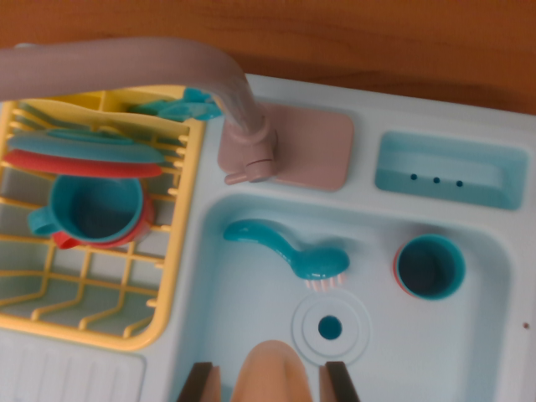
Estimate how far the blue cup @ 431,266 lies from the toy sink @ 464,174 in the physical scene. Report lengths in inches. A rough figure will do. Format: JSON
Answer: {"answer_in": 3}
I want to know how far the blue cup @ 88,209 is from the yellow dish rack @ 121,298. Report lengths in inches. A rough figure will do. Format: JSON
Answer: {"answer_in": 3}
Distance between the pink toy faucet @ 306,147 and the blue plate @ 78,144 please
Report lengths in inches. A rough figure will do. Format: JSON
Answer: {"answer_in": 5}
